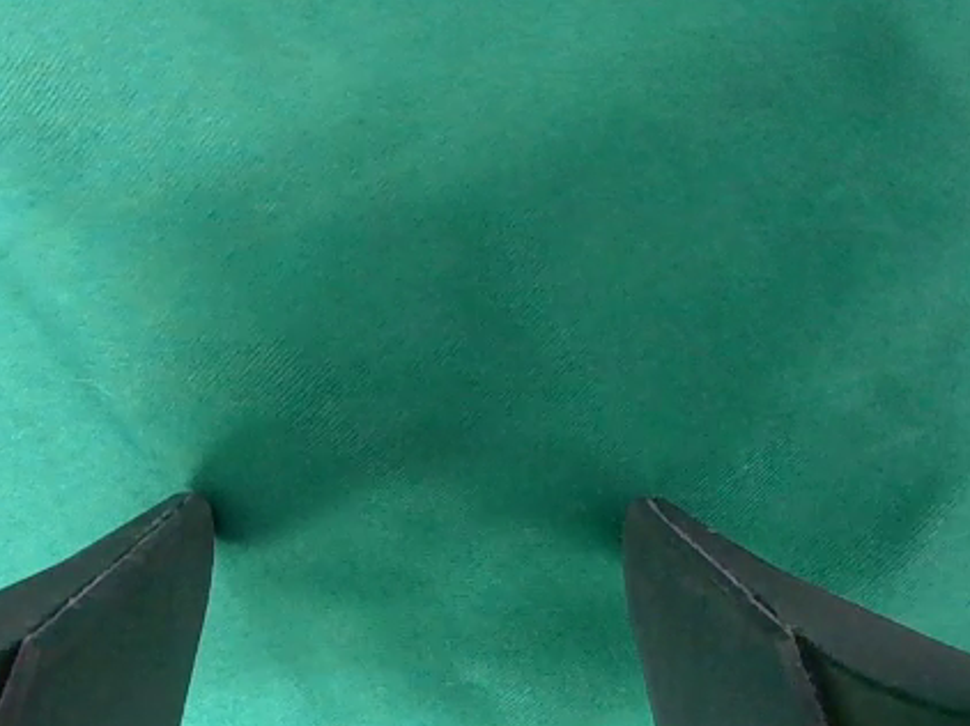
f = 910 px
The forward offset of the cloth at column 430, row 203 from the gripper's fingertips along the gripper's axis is 0.02 meters.
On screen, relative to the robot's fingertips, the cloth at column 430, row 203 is higher.
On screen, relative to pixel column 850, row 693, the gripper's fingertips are higher.
